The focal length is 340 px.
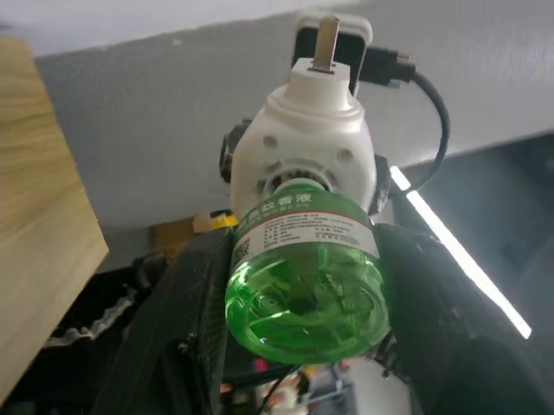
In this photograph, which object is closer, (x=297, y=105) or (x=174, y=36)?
(x=297, y=105)

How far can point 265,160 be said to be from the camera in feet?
0.388

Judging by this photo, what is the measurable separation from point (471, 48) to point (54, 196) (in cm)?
83.9

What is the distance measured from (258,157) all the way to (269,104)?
2.1 centimetres

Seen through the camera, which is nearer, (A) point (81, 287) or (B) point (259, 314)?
(B) point (259, 314)

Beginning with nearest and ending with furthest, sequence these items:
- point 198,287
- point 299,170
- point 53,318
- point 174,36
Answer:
point 198,287, point 299,170, point 53,318, point 174,36

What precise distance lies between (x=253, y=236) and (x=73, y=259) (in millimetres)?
403

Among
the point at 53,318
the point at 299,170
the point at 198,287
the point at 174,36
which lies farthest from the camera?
the point at 174,36

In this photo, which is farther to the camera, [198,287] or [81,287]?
[81,287]

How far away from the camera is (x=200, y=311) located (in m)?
0.064

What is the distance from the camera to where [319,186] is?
4.14 inches

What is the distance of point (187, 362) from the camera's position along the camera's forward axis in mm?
60

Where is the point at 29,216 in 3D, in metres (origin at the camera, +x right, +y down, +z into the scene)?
(-0.242, 0.013, 0.335)

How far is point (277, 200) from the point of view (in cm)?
9.0

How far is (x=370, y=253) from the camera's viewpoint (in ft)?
0.256

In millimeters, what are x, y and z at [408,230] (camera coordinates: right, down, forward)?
(33, 7, 86)

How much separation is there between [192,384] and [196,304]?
0.014m

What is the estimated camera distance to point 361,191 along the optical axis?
121mm

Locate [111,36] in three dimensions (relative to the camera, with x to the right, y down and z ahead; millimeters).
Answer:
(-276, -281, 572)

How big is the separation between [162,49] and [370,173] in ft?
2.057

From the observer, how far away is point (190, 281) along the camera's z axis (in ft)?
0.231

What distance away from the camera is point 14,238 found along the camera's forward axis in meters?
0.305

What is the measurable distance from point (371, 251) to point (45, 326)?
36.4 cm
